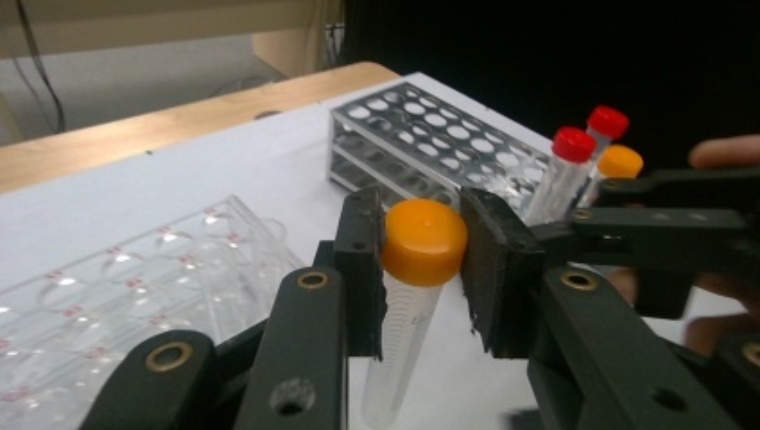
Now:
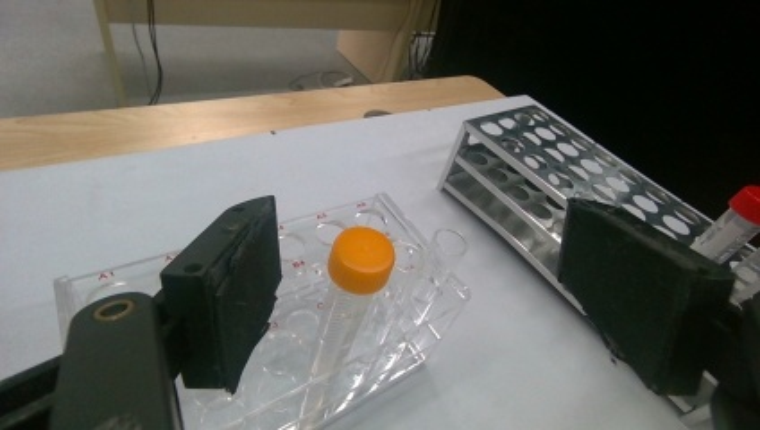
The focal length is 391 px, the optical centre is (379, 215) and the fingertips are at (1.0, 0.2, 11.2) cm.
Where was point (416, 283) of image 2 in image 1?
[264, 279]
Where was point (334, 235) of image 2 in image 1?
[178, 247]
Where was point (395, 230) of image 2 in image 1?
[243, 230]
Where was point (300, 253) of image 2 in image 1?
[138, 272]
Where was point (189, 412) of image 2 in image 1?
out of view
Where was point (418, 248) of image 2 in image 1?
[267, 244]
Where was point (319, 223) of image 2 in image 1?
[164, 237]
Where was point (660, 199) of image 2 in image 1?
[523, 151]
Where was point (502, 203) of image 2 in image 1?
[382, 183]
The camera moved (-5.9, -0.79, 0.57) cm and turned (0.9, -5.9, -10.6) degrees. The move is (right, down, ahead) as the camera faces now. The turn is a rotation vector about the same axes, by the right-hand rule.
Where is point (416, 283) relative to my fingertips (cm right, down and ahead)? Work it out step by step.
Match in image 1: (264, 279)
Lens distortion: small
Corrected for the turn = (264, 279) rotated by (-0.9, 5.9, 10.6) degrees = (296, 265)
Shift in x = 296 − 416 = -120 px
Pixels from centre = 296 − 379 = -83 px
Depth = (focal length × move right − pixels from centre × move ahead) / shift = (391 × (-5.9) − (-83) × 0.57) / (-120) = (-2306.9 − (-47.31)) / (-120) = -2259.59 / (-120) = 18.8 cm
Right of the camera = (x − centre x) × depth / focal length = (416 − 379) × 18.8 / 391 = 1.8 cm
Down from the camera = (y − centre y) × depth / focal length = (283 − 215) × 18.8 / 391 = 3.3 cm
From the fingertips = (right, down, depth) − fingertips = (1.8, 3.3, 18.8) − (1.0, 0.2, 11.2) = (0.8, 3.1, 7.6) cm
Would the fingertips close on that exact spot? no
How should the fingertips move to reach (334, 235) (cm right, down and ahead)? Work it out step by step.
Match in image 1: (178, 247)
Lens distortion: small
Corrected for the turn = (178, 247) rotated by (-0.9, 5.9, 10.6) degrees = (223, 219)
Shift in x = 223 − 334 = -111 px
Pixels from centre = 223 − 379 = -156 px
Depth = (focal length × move right − pixels from centre × move ahead) / shift = (391 × (-5.9) − (-156) × 0.57) / (-111) = (-2306.9 − (-88.92)) / (-111) = -2217.98 / (-111) = 20.0 cm
Right of the camera = (x − centre x) × depth / focal length = (334 − 379) × 20.0 / 391 = -2.3 cm
Down from the camera = (y − centre y) × depth / focal length = (235 − 215) × 20.0 / 391 = 1.0 cm
From the fingertips = (right, down, depth) − fingertips = (-2.3, 1.0, 20.0) − (1.0, 0.2, 11.2) = (-3.3, 0.8, 8.8) cm
Would the fingertips close on that exact spot? no
